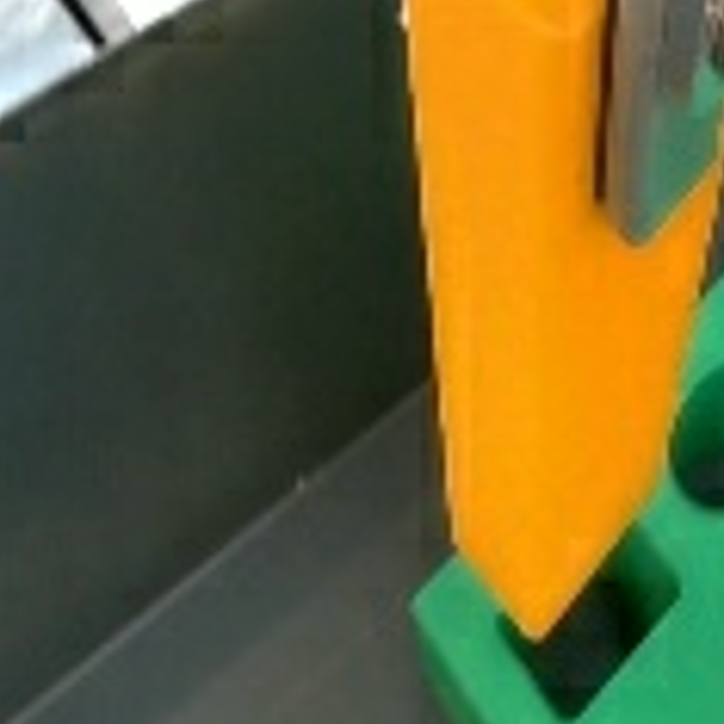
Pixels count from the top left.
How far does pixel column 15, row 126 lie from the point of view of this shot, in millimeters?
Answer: 285 mm, roughly.
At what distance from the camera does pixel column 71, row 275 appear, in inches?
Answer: Approximately 12.2 in.
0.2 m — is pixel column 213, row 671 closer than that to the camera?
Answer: no
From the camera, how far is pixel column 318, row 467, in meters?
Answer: 0.387 m from the camera.
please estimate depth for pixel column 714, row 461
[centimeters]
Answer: Somewhere near 36.3 cm.
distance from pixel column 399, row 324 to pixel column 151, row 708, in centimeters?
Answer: They're about 13.7 cm apart.
